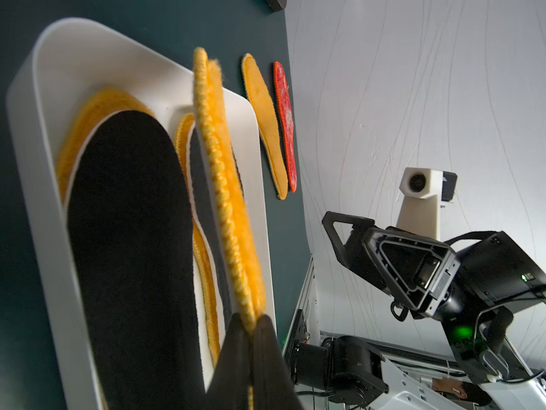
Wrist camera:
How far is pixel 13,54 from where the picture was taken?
Somewhere near 8.3 cm.
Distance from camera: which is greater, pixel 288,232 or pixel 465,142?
The more distant is pixel 465,142.
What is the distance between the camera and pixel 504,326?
Pixel 504,326 sits about 28.0 cm away.
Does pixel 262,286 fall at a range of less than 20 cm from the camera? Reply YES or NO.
YES
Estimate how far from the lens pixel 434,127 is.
It's roughly 55.0 cm from the lens.
